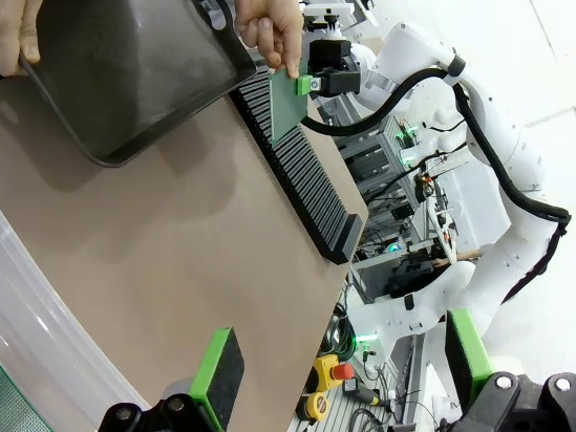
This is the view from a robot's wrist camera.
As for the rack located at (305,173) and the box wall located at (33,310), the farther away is the rack.
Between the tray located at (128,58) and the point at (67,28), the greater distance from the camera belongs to the tray located at (128,58).
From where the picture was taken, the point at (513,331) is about 295.6 cm away.
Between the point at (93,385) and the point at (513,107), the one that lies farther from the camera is the point at (513,107).
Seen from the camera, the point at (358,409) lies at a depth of 96.8 cm.
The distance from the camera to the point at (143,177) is 46.4 cm.
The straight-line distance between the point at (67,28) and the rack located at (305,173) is 55.5 cm.
